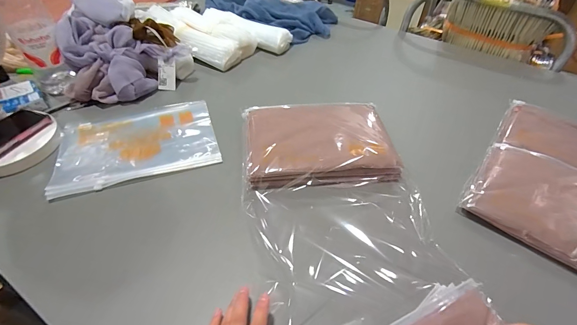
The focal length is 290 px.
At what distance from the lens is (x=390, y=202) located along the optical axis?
501 mm

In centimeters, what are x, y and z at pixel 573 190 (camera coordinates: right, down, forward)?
(47.3, 4.7, 48.7)

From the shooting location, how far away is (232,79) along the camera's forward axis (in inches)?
31.18

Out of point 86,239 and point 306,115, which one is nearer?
point 86,239

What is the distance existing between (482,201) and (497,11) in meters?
0.711

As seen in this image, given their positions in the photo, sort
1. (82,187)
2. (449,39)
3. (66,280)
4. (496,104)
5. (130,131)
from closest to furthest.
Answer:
1. (66,280)
2. (82,187)
3. (130,131)
4. (496,104)
5. (449,39)

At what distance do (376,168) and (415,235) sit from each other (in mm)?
133

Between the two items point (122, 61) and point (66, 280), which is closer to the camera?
point (66, 280)

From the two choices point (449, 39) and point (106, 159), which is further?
point (449, 39)

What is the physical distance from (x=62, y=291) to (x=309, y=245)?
370 mm

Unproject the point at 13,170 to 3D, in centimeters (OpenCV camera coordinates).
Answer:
(-49.6, 1.4, 53.0)

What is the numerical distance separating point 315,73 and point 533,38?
2.218 ft

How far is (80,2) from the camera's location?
68.7cm

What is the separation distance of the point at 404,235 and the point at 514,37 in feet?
2.763

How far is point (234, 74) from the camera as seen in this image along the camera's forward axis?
2.652 feet

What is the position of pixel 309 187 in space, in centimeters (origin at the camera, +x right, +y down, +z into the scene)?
(3.7, 4.4, 51.2)

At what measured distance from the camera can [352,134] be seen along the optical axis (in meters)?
0.575

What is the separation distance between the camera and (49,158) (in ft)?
1.822

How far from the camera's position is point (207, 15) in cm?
93.7

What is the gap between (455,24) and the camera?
0.984 m

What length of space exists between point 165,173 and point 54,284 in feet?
0.747

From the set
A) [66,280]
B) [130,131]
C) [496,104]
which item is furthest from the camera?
[496,104]

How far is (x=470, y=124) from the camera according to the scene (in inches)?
28.10
